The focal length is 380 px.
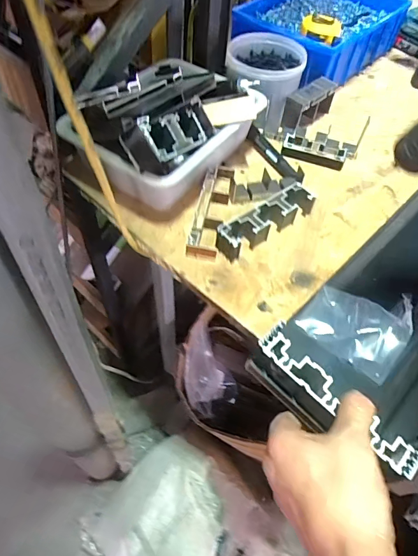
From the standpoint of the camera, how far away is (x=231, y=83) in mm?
527

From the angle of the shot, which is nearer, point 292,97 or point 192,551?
point 292,97

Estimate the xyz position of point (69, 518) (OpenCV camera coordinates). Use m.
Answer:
(-0.392, 0.677, 1.080)

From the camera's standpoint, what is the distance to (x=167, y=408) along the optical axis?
119.3cm

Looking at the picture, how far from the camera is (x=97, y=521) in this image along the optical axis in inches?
40.74

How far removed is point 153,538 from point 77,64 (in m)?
0.918

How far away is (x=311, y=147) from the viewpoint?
560 mm

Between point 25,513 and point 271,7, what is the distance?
1.362 m

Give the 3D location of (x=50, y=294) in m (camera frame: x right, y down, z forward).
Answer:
(-0.148, 0.015, 0.357)

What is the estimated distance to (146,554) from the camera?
819mm

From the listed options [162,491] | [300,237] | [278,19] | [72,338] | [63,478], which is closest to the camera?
[72,338]

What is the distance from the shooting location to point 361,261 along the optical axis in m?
0.448

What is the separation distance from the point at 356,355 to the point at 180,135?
0.997 feet

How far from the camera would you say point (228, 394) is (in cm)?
90.2

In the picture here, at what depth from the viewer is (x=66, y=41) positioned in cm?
51.3

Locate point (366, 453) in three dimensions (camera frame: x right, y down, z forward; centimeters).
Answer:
(10.5, 11.7, 25.6)

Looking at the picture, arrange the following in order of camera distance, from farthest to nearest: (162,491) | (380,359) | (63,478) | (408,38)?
1. (63,478)
2. (162,491)
3. (408,38)
4. (380,359)

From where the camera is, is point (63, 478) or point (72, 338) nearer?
point (72, 338)

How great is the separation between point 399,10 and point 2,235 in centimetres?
79.4

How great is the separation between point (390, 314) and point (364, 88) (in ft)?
1.629

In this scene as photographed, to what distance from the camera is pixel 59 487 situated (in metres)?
1.112

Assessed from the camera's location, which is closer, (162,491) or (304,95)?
(304,95)

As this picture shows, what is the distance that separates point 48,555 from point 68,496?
0.139 metres
